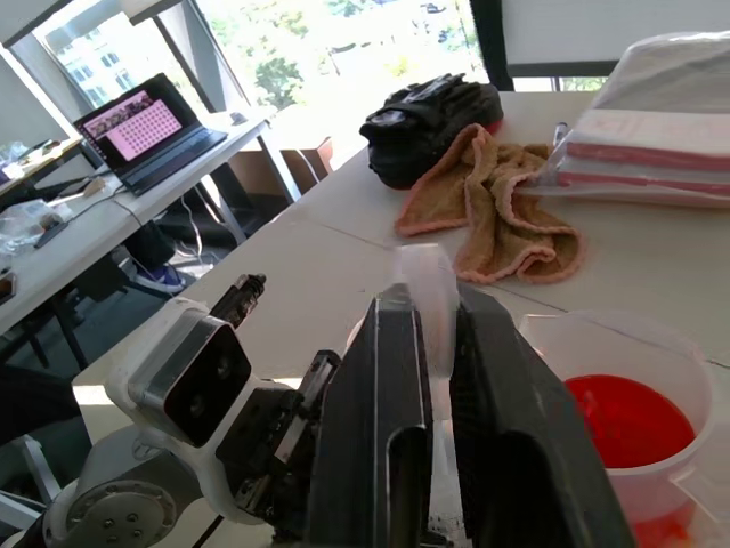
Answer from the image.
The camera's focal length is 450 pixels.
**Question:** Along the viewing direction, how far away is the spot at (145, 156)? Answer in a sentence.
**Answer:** It's 141.4cm away.

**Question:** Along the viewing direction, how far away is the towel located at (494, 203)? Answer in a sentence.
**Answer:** It's 50.0cm away.

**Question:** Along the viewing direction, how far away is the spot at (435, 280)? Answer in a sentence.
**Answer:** It's 8.6cm away.

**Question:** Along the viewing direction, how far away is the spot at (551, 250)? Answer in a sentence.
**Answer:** It's 41.0cm away.

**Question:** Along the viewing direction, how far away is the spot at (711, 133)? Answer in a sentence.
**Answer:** It's 38.9cm away.

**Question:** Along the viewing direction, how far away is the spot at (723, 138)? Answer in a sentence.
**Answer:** It's 38.0cm away.

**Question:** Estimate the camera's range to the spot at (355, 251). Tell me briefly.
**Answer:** Looks like 57.4cm.

